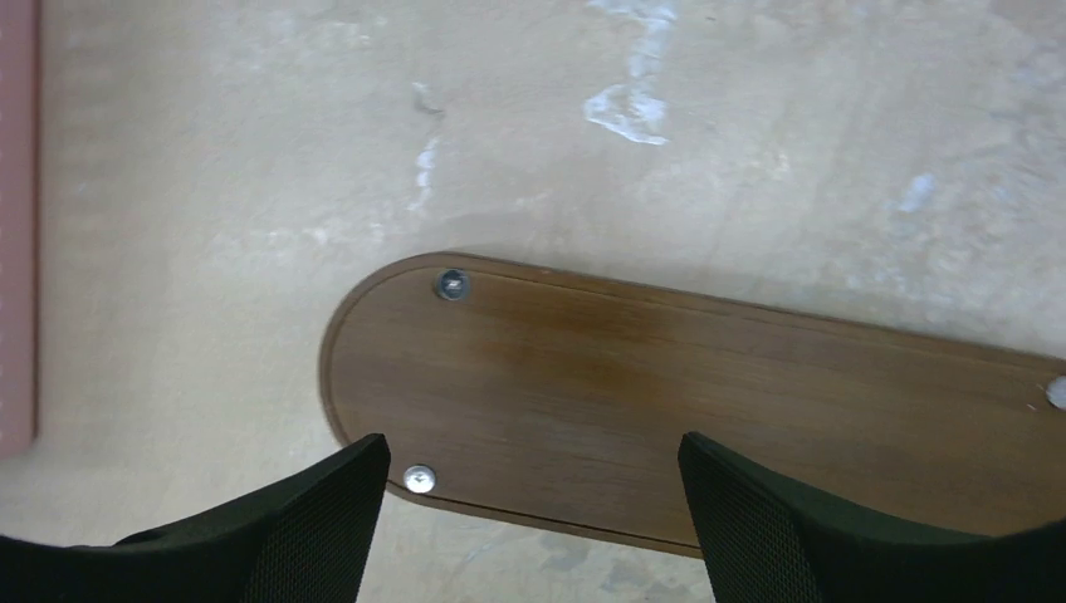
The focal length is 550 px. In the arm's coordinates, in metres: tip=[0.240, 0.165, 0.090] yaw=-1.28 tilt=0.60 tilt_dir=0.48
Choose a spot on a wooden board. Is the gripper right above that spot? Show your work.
Wooden board: at (534, 386)
Going straight down, the gripper lands at: (553, 384)
Error right in the image ≈ -0.007 m
Error up in the image ≈ -0.001 m
Image right, in the arm's axes = (cos(yaw), sin(yaw)) = (cos(-1.28), sin(-1.28)) = (0.287, -0.958)
Image up, in the arm's axes = (-sin(yaw), cos(yaw)) = (0.958, 0.287)
Move = error right · image right + error up · image up = -0.007 · (0.287, -0.958) + (-0.001) · (0.958, 0.287) = (-0.003, 0.006) m
Target = tip + move = (0.240, 0.165) + (-0.003, 0.006) = (0.237, 0.171) m
Length of the move = √((-0.003)² + 0.006²) = 0.007 m
Lined up (within 0.02 m)? 0.007 < 0.02, so yes
